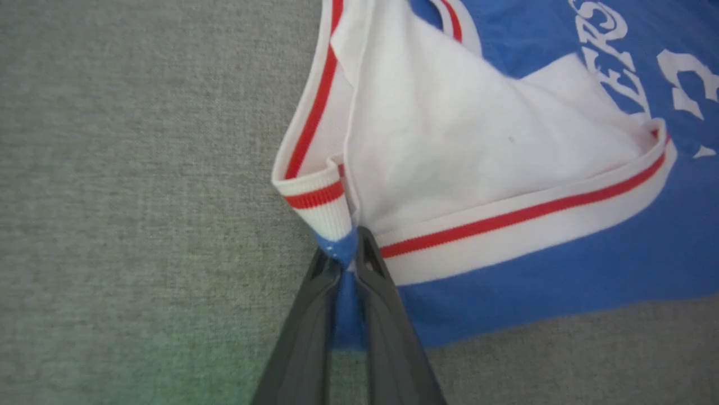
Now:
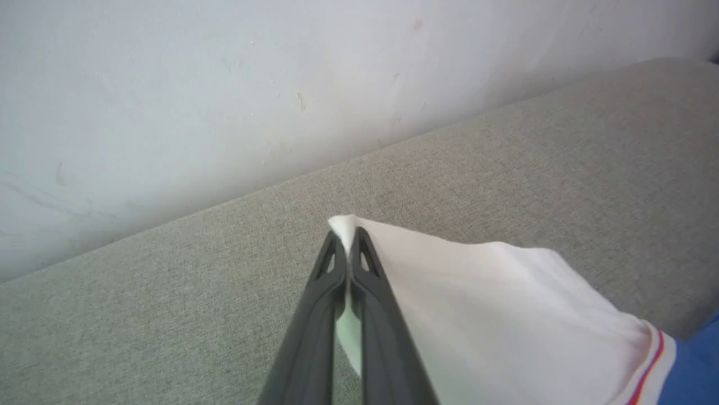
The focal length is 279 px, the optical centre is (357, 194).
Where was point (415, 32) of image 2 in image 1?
out of view
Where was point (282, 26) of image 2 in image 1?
out of view
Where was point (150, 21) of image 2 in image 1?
out of view
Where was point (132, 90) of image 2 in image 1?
out of view
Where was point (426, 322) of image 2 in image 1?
out of view
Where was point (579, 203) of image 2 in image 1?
out of view
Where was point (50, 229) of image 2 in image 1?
out of view
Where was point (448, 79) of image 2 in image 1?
out of view
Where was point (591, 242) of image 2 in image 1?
out of view
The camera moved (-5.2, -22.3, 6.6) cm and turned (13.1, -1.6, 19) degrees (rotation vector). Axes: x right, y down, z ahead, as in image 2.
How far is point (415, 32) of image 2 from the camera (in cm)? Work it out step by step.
In image 1: out of view, so can't triangulate
Estimated depth ≈ 26.5 cm
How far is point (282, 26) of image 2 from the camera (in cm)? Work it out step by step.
In image 1: out of view, so can't triangulate
Estimated depth ≈ 22.2 cm
